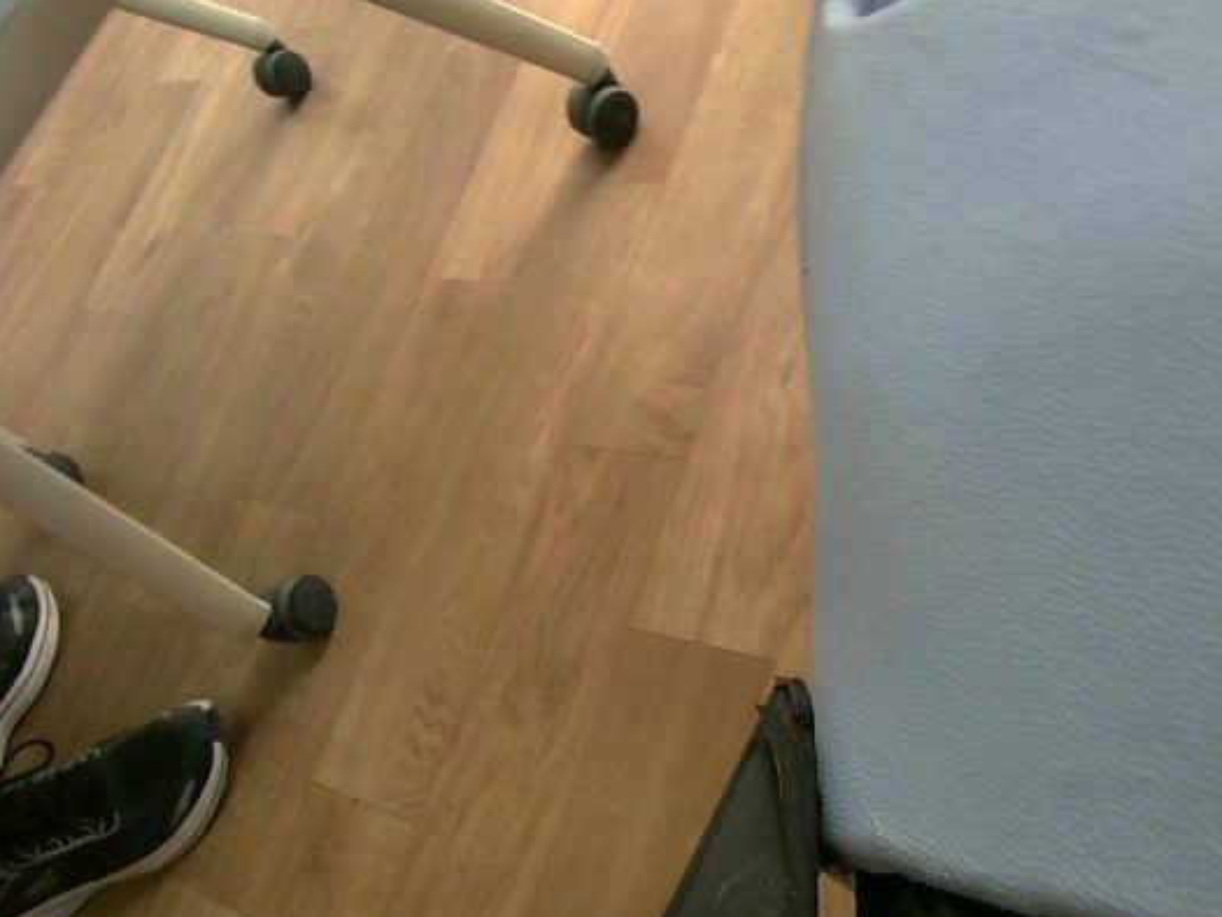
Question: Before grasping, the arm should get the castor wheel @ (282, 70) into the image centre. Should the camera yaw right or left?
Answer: left

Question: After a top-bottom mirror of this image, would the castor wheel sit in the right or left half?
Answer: left

